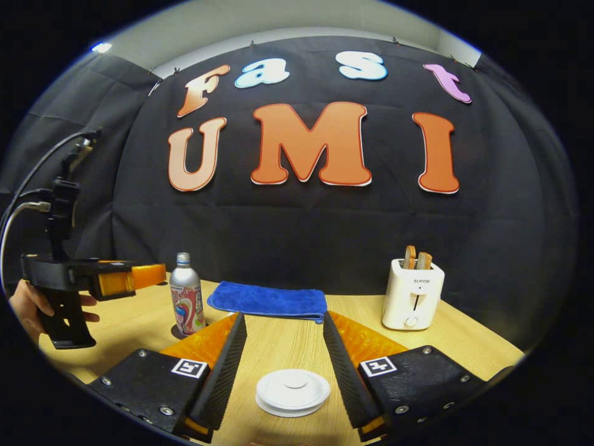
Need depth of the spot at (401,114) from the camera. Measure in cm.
48.8 cm

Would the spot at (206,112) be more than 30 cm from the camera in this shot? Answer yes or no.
yes

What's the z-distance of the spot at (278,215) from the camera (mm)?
604 mm

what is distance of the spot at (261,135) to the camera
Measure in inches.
23.1 in

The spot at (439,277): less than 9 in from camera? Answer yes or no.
no

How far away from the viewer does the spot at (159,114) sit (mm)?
636 mm

